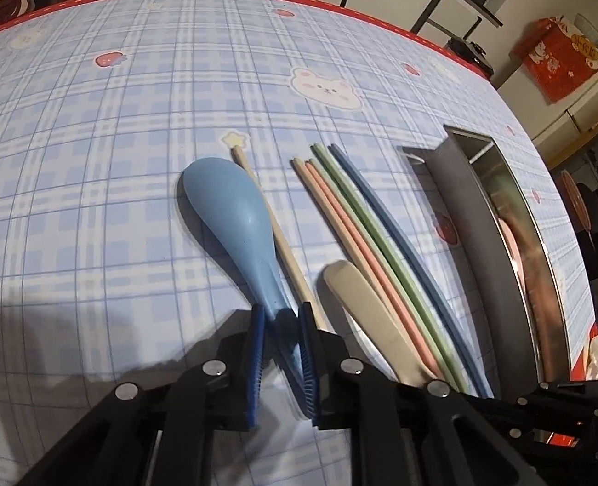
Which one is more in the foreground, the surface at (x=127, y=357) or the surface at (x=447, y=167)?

The nearer to the camera, of the surface at (x=127, y=357) and the surface at (x=447, y=167), is the surface at (x=127, y=357).

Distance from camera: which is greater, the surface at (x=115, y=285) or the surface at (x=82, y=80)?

Comparing how far the surface at (x=115, y=285) and the surface at (x=82, y=80) are from the camera, the farther is the surface at (x=82, y=80).

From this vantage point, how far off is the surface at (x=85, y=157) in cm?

The distance between the lens and the surface at (x=85, y=157) is 13 centimeters.

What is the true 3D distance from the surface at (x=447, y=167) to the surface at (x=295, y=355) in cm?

The distance separating the surface at (x=447, y=167) and the surface at (x=295, y=355) is roughly 18 centimeters.

